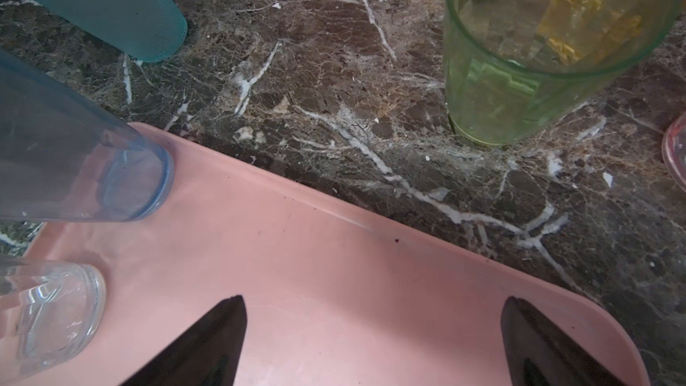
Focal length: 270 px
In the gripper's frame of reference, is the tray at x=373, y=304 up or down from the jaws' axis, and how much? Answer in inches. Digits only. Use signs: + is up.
-2
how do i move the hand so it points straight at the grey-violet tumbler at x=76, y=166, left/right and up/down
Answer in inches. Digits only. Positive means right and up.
-6, 1
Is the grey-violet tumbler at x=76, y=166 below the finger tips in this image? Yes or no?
No
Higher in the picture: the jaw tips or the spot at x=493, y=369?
The jaw tips
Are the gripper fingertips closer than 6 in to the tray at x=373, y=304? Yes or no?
Yes
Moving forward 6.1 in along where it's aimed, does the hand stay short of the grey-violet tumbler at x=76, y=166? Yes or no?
No
